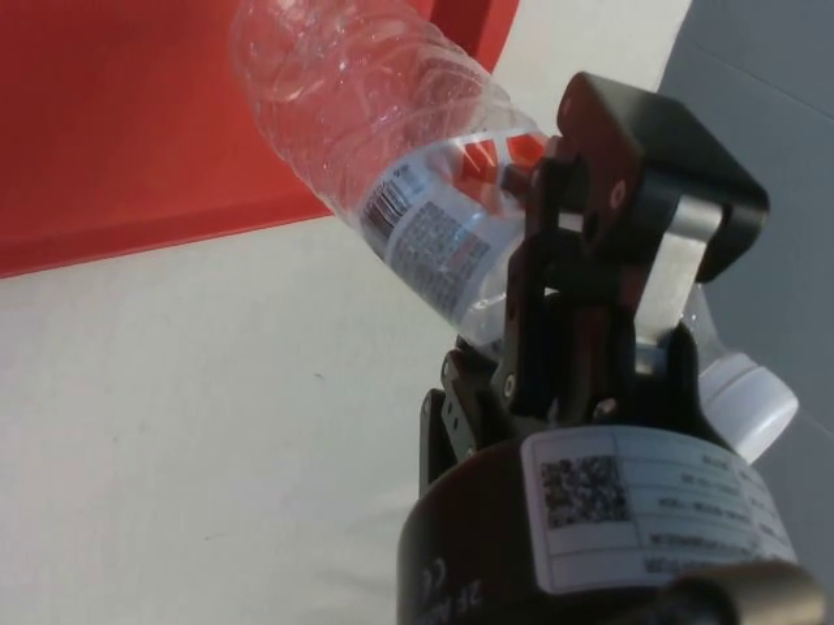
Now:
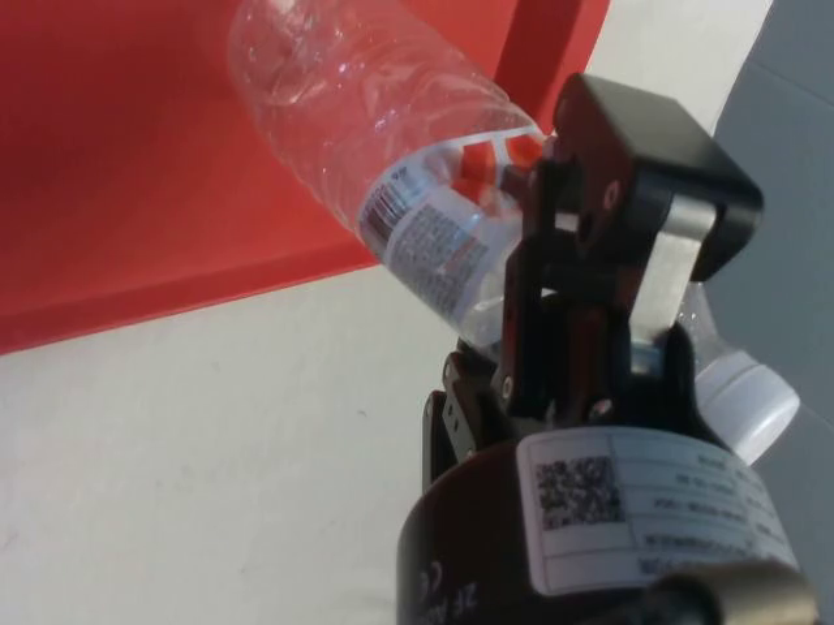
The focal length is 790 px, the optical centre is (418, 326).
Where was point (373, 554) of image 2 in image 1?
[335, 528]
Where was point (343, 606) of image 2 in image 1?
[306, 583]
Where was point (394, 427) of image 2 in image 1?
[354, 393]
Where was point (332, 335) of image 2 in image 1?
[290, 288]
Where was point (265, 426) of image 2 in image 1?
[223, 379]
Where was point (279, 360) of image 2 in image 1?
[237, 309]
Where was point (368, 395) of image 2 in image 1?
[327, 356]
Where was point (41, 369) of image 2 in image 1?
out of view
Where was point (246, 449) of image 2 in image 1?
[205, 402]
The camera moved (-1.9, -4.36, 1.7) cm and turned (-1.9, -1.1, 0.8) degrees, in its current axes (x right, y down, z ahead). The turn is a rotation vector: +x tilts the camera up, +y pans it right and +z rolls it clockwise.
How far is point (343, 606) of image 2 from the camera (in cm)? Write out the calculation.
Match in image 1: (306, 583)
Lens distortion: small
With the camera's turn undone = (306, 583) rotated by (1.9, 1.1, -0.8) degrees = (326, 555)
Disparity in y = 555 - 606 = -51 px
Pixels from centre = 555 - 326 = 229 px
Depth = (focal length * move down - pixels from centre * move ahead) / disparity = (790 * (-4.36) - 229 * 1.7) / (-51) = (-3444.4 - 389.3) / (-51) = -3833.7 / (-51) = 75.2 cm
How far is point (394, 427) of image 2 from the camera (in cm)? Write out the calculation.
Match in image 1: (354, 393)
Lens distortion: small
With the camera's turn undone = (354, 393) rotated by (1.9, 1.1, -0.8) degrees = (370, 367)
Disparity in y = 367 - 427 = -60 px
Pixels from centre = 367 - 326 = 41 px
Depth = (focal length * move down - pixels from centre * move ahead) / disparity = (790 * (-4.36) - 41 * 1.7) / (-60) = (-3444.4 - 69.7) / (-60) = -3514.1 / (-60) = 58.6 cm
